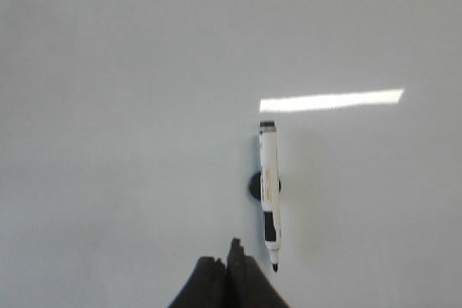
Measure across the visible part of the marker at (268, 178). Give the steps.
Actual size: about 13.1 cm
Opposite edges: (267, 121), (272, 267)
Apparent size = sqrt((272 - 267)^2 + (267 - 121)^2) = 146 px
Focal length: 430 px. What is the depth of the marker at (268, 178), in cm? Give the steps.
Distance from the camera = focal length * actual size / apparent size = 430 * 13.1 / 146 = 38.6 cm
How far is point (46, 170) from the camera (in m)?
0.395
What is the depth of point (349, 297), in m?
0.410
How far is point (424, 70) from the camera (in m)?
0.382
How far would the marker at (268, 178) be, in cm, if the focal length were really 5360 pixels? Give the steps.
Distance from the camera = focal length * actual size / apparent size = 5360 * 13.1 / 146 = 480.9 cm
